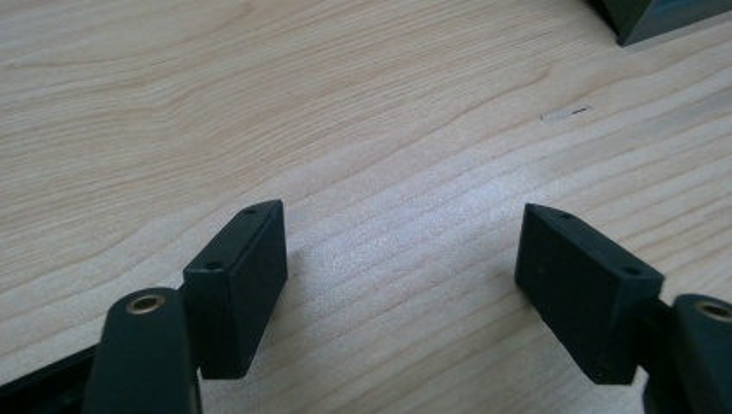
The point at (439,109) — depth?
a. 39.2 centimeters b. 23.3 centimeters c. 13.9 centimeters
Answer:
c
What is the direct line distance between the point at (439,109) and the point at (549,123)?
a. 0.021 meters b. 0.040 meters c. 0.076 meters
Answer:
b
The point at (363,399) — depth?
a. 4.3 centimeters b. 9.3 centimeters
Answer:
b
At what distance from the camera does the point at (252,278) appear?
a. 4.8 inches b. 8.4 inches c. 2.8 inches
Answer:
c
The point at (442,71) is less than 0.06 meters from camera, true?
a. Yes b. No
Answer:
b
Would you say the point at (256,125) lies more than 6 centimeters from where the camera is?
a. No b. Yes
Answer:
b
